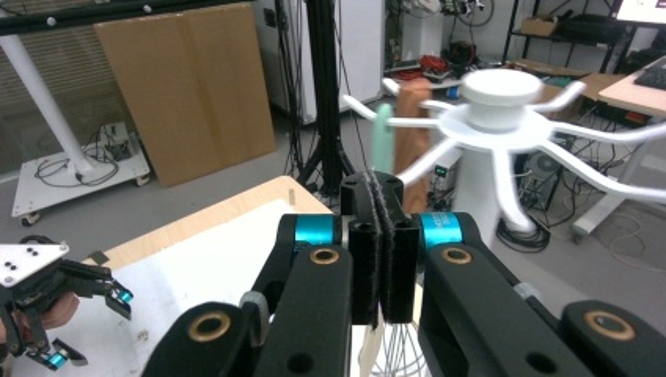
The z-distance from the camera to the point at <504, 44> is 279.5 centimeters.
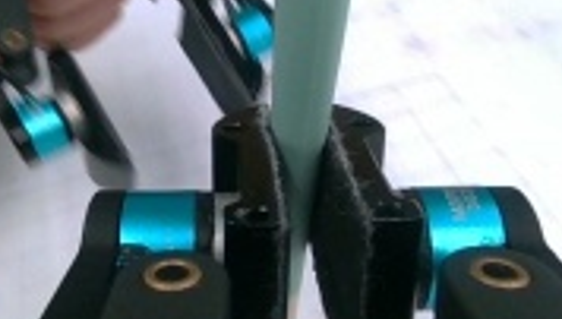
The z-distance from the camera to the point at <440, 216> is 8.6 centimeters.
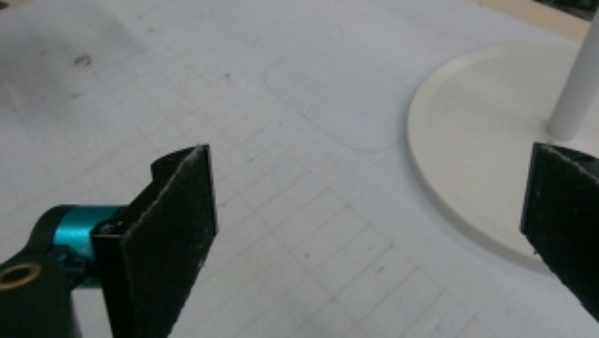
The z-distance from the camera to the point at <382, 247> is 24.8 centimeters.
